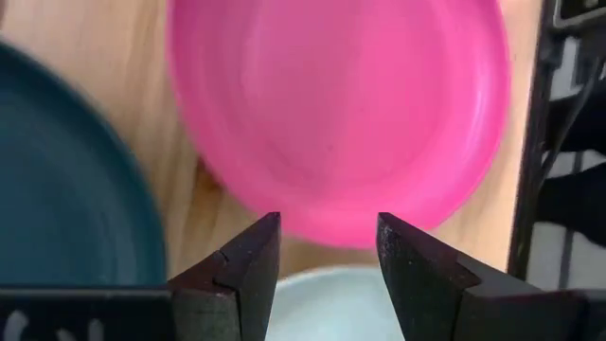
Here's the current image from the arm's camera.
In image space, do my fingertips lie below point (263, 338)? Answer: No.
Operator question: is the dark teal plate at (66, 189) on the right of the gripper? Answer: No.
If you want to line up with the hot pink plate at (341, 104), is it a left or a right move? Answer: Pretty sure it's right.
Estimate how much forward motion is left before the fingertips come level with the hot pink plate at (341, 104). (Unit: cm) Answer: Approx. 8.9 cm.
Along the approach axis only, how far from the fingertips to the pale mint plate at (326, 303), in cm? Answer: The pale mint plate at (326, 303) is 4.5 cm ahead.
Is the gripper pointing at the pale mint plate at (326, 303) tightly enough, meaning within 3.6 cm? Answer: No.
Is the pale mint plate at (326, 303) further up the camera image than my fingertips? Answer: No.
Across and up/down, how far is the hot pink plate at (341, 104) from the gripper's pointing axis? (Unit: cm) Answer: The alignment correction needed for the hot pink plate at (341, 104) in the gripper frame is 1.1 cm to the right and 3.1 cm up.
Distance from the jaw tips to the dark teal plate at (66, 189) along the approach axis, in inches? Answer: 1.1 in along the approach axis.
